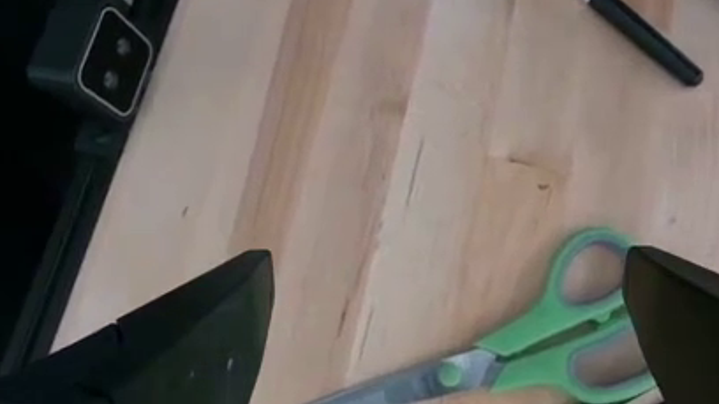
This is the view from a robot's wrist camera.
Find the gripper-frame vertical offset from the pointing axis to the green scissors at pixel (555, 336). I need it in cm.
Down: 10.1 centimeters
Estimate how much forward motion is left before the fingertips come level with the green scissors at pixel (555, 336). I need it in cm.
12.3 centimeters
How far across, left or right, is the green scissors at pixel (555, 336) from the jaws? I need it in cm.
Right: 5.5 centimeters
